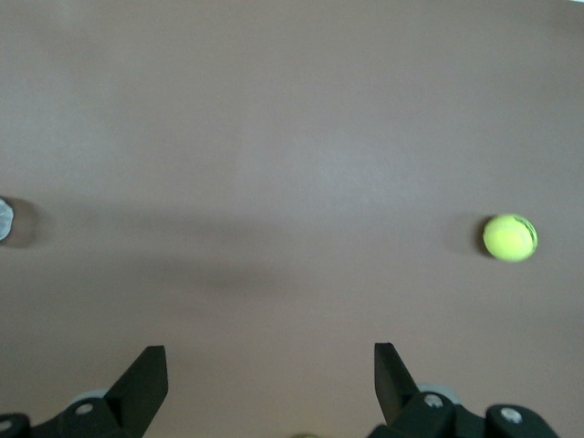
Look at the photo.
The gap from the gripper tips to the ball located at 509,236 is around 44.9 cm.
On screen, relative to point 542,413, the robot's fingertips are higher.
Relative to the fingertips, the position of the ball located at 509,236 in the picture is higher.
